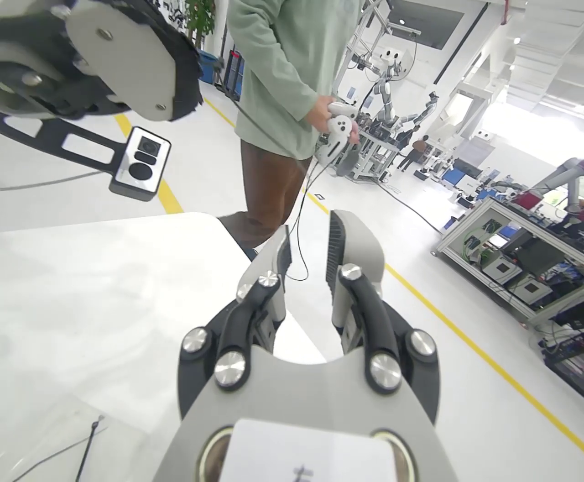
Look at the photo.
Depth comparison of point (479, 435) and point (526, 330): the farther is point (526, 330).
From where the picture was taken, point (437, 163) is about eighteen feet away.
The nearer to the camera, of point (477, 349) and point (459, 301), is point (477, 349).
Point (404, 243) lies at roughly nine feet from the camera.
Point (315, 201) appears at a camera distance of eight feet.
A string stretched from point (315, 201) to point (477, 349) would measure seven feet.
